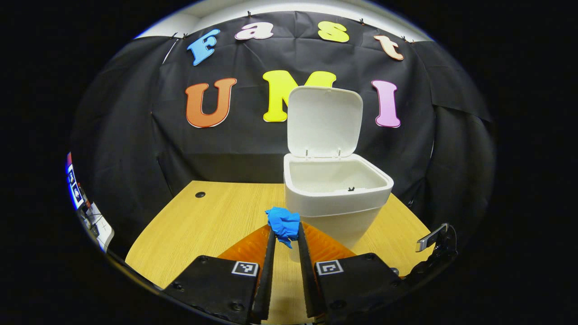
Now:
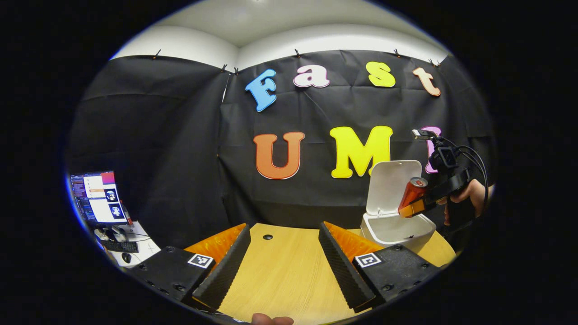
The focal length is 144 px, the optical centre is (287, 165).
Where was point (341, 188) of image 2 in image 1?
[275, 133]
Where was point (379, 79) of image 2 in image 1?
[329, 35]
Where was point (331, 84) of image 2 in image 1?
[274, 36]
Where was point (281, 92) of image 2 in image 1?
[220, 46]
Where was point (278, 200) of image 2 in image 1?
[208, 153]
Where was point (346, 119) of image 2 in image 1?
[283, 64]
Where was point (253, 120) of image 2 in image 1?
[188, 73]
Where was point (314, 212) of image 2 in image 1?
[246, 161]
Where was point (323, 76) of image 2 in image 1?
[268, 30]
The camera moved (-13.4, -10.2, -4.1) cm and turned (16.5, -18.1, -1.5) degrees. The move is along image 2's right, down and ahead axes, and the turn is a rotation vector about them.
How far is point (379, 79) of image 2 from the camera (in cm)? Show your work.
Match in image 1: (329, 35)
Lens distortion: too large to triangulate
Estimated depth ≈ 58.8 cm
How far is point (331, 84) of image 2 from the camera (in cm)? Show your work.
Match in image 1: (274, 36)
Lens distortion: too large to triangulate
Estimated depth ≈ 68.6 cm
